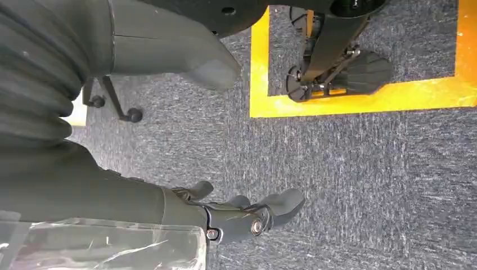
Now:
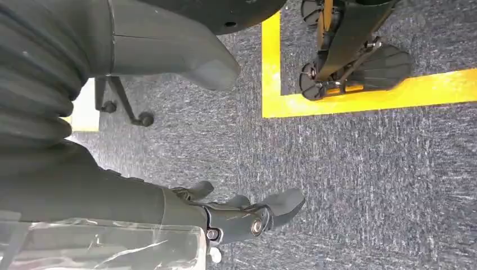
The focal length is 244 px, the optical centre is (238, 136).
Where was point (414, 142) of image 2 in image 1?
[392, 144]
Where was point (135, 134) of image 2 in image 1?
[124, 130]
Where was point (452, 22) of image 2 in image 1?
[428, 33]
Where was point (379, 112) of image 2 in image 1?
[360, 115]
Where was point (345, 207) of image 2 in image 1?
[326, 206]
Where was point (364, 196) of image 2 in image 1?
[344, 195]
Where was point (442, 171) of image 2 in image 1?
[415, 172]
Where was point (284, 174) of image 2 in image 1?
[269, 173]
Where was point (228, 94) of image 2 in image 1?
[217, 93]
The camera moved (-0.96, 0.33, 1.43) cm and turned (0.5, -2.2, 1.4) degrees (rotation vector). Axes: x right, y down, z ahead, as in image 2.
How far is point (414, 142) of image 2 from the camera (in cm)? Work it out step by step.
In image 1: (392, 144)
Lens distortion: small
With the camera's turn undone = (392, 144) rotated by (-0.5, 2.2, -1.4) degrees = (406, 142)
Parallax in x = 406 − 414 = -8 px, too small to triangulate
Estimated depth ≈ 50.1 cm
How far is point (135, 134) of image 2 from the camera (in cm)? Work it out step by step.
In image 1: (124, 130)
Lens distortion: small
With the camera's turn undone = (124, 130) rotated by (-0.5, 2.2, -1.4) degrees = (135, 135)
Parallax in y = 135 − 134 = 1 px, too small to triangulate
Estimated depth ≈ 114.2 cm
